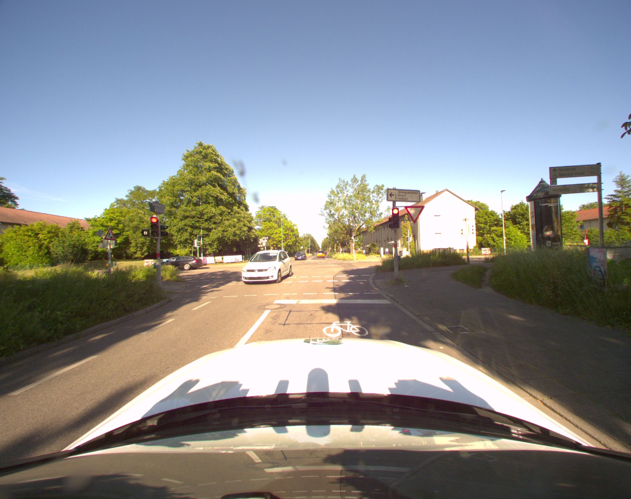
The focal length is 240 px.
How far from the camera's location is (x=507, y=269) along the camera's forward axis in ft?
23.0

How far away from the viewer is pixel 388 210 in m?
36.8

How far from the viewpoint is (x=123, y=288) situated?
664cm

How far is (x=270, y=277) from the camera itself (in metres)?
11.0

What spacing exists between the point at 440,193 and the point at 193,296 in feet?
124

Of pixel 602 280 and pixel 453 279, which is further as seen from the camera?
pixel 453 279

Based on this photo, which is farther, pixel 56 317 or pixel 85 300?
pixel 85 300

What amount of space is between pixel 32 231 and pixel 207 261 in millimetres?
26703

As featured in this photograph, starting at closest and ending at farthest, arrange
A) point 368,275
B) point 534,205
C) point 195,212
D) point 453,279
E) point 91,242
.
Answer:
point 453,279
point 368,275
point 534,205
point 195,212
point 91,242

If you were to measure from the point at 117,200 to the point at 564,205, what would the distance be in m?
71.3

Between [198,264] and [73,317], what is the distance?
2065 cm

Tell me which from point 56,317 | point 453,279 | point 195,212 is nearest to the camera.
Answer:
point 56,317

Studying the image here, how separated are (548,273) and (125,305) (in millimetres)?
10702

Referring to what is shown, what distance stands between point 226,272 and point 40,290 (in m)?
13.4

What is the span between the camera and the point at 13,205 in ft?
160

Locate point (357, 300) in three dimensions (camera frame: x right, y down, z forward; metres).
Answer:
(1.10, 1.53, 7.00)

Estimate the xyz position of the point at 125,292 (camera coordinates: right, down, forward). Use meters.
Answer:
(-5.04, 1.12, 6.11)

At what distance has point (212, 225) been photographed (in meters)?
30.3

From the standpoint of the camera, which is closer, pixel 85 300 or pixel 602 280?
pixel 602 280

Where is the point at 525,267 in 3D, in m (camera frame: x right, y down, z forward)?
(5.51, 0.51, 6.33)

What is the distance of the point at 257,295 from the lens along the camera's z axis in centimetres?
814

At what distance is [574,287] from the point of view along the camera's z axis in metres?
4.85

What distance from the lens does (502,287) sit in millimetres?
6798
